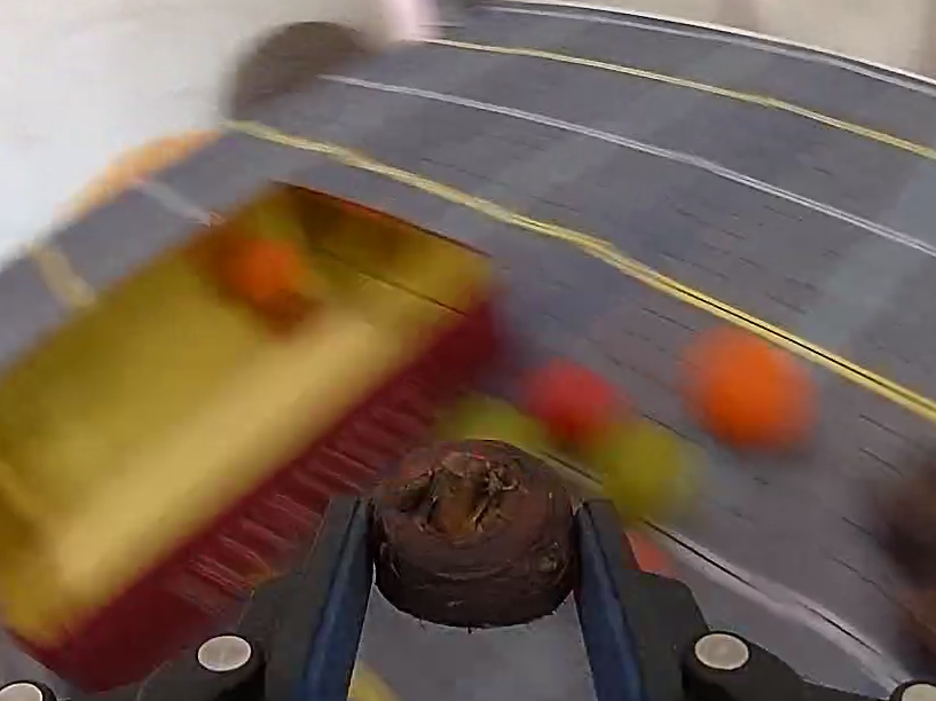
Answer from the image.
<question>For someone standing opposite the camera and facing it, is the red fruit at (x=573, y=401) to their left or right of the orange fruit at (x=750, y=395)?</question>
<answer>right</answer>
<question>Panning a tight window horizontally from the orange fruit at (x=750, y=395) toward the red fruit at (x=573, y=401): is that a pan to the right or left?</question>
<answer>left</answer>
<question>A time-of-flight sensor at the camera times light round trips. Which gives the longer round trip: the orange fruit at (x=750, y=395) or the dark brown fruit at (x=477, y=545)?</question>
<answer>the orange fruit</answer>
